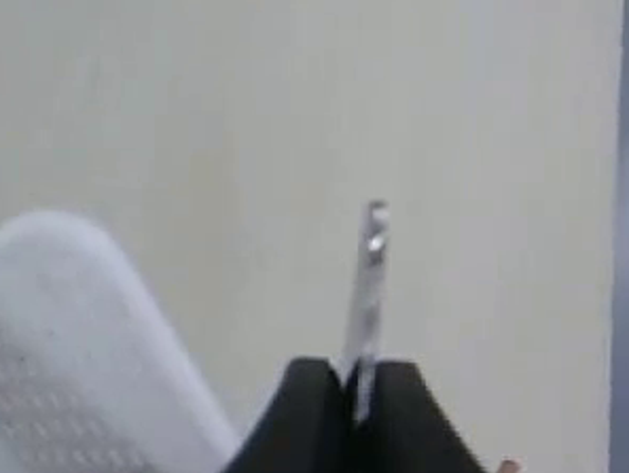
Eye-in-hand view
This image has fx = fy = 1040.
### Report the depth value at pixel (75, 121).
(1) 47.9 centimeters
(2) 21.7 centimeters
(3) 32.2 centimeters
3

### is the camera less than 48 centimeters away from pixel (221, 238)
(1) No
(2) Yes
2

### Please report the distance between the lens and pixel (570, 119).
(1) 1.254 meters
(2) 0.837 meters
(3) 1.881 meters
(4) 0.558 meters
4

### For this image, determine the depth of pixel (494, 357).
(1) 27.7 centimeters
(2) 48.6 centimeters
2

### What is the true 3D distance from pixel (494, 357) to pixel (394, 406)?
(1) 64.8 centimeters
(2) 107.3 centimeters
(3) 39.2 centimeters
3

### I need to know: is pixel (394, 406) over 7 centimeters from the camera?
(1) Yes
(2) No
1

